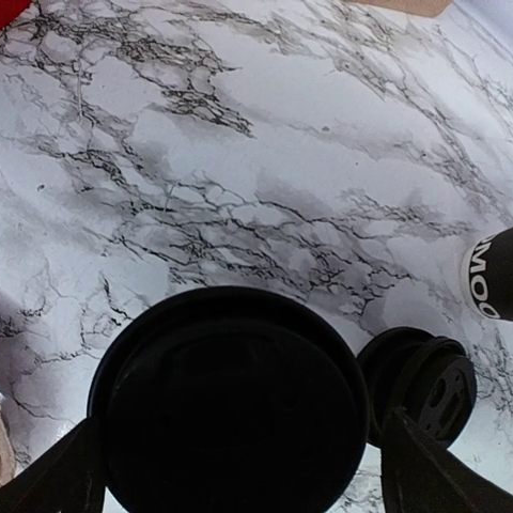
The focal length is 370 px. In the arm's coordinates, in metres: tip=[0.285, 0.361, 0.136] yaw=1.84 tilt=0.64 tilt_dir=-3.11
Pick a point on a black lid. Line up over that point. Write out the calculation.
Black lid: pixel (229, 400)
Going straight down, the gripper lands at: (244, 440)
Gap right in the image ≈ -0.005 m
Gap up in the image ≈ 0.015 m
Image right, in the arm's axes = (cos(yaw), sin(yaw)) = (cos(1.84), sin(1.84)) = (-0.266, 0.964)
Image up, in the arm's axes = (-sin(yaw), cos(yaw)) = (-0.964, -0.266)
Move = gap right × image right + gap up × image up = -0.005 × (-0.266, 0.964) + 0.015 × (-0.964, -0.266) = (-0.013, -0.009) m
Target = tip + move = (0.285, 0.361) + (-0.013, -0.009) = (0.272, 0.352) m
Length of the move = √((-0.013)² + (-0.009)²) = 0.016 m
Lined up to begin with (within 0.02 m)? 0.016 < 0.02, so yes
